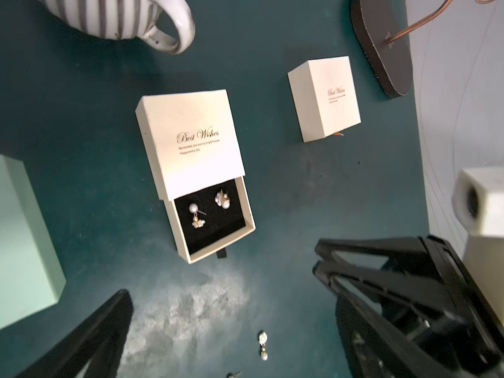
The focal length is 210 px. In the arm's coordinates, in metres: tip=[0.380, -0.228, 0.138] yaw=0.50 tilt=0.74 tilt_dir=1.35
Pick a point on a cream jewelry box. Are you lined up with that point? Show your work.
Cream jewelry box: at (190, 131)
Where the gripper would land if it went straight down: (167, 250)
Offset right in the picture ≈ 0.007 m
Offset up in the picture ≈ 0.099 m
Picture right, in the arm's axes = (cos(yaw), sin(yaw)) = (cos(0.50), sin(0.50)) = (0.878, 0.479)
Picture up, in the arm's axes = (-sin(yaw), cos(yaw)) = (-0.479, 0.878)
Move = offset right · picture right + offset up · picture up = 0.007 · (0.878, 0.479) + 0.099 · (-0.479, 0.878) = (-0.041, 0.090) m
Target = tip + move = (0.380, -0.228) + (-0.041, 0.090) = (0.339, -0.138) m
Length of the move = √((-0.041)² + 0.090²) = 0.099 m
Lined up (within 0.02 m)? 0.099 ≥ 0.02, so no
